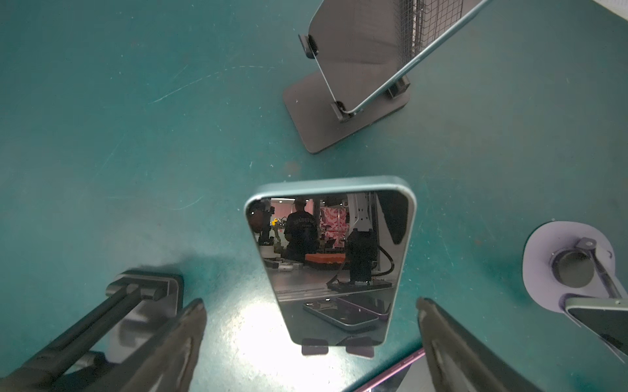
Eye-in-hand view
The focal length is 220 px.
Input: How distant is the dark phone at pixel [330, 258] from the gripper fingertips in cm?
Output: 2.6 centimetres.
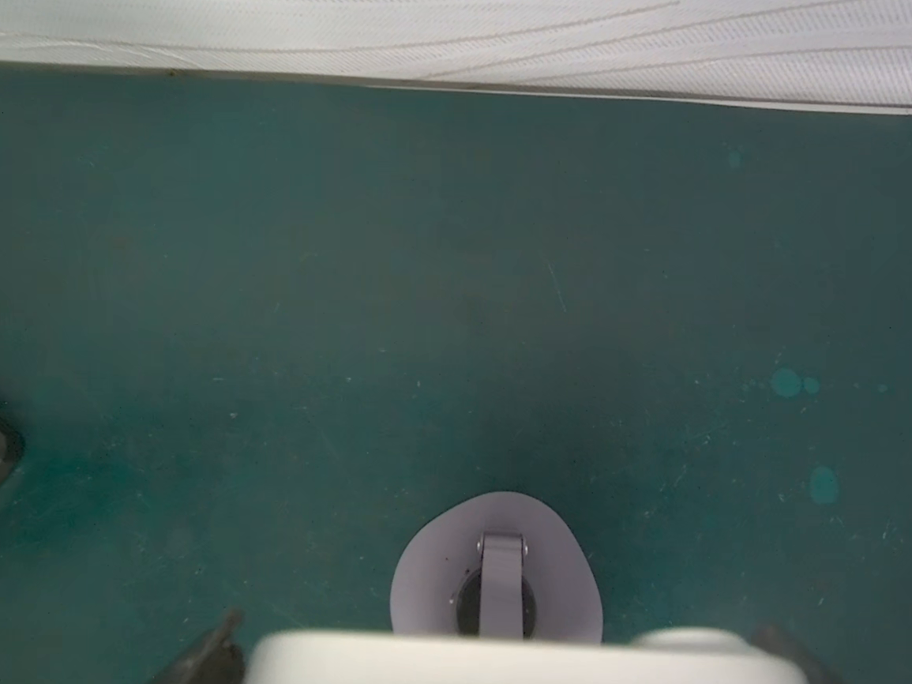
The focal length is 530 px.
Input: How distant is the purple stand at pixel [495, 552] from the gripper fingertips in cm?
Output: 11.9 centimetres.
